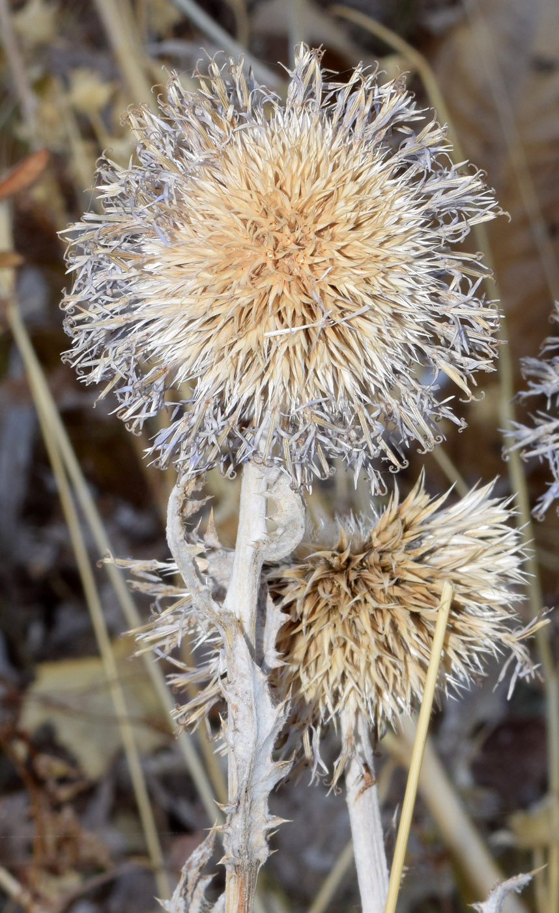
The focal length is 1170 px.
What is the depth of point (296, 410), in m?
0.119
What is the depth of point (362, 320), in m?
0.120
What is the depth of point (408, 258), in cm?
12.1
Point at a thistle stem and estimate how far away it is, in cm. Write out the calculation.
Pixel: (249, 550)
Edges: (253, 648), (257, 463)
Size in pixels = √((257 − 253)² + (648 − 463)²) = 185 px
Real size ≈ 1.9 cm
Depth = focal length × real size / size in pixels = 1170 × 1.9 / 185 = 12.0 cm
